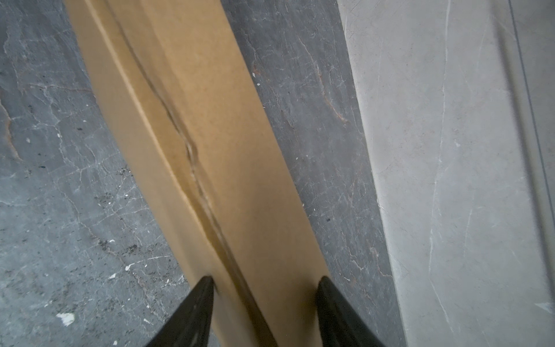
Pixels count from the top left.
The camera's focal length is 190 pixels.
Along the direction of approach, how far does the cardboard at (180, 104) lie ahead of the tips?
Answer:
Roughly 1.4cm ahead of the tips.
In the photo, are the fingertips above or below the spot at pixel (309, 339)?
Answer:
The fingertips appear above the spot at pixel (309, 339) in the photo.
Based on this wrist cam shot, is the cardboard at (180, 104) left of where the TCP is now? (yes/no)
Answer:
Yes
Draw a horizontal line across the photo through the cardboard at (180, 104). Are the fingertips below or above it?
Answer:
The fingertips appear below the cardboard at (180, 104) in the photo.
